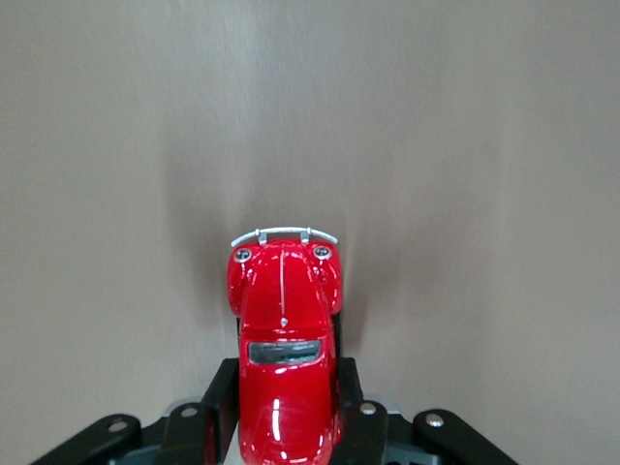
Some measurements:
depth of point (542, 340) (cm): 17
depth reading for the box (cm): Can't see any box.
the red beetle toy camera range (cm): 13
